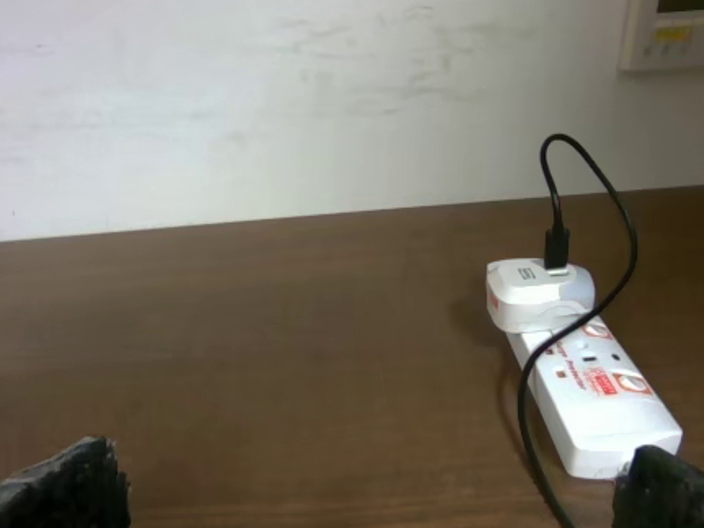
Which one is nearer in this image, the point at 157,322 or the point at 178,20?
the point at 157,322

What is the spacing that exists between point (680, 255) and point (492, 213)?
0.630 feet

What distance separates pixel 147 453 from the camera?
1.060 feet

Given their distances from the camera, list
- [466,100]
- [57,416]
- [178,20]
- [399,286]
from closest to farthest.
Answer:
[57,416], [399,286], [178,20], [466,100]

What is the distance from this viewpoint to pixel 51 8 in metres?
0.519

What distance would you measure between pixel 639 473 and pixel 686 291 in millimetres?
413

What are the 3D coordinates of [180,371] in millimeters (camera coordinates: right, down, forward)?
(-124, 79, 389)

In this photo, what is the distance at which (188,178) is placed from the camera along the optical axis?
1.978 feet

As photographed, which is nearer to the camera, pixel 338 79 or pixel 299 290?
pixel 299 290

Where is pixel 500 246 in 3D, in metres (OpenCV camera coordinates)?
(0.148, -0.018, 0.523)

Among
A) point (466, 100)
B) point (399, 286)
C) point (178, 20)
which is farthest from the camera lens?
point (466, 100)

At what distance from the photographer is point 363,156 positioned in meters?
0.594

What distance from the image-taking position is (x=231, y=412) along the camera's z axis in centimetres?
34.8

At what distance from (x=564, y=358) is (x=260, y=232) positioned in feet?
1.209

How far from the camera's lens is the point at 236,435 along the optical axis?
330 millimetres

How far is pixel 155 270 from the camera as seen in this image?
535 mm

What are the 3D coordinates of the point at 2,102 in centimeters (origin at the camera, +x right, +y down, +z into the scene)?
(-35.7, -16.5, 55.8)

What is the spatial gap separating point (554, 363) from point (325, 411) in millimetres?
148

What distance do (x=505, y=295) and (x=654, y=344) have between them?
12.5cm

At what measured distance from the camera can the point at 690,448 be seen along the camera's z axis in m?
0.290

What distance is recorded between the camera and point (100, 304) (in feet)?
1.592

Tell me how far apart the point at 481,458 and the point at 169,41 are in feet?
1.572

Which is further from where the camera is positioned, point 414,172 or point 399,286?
point 414,172
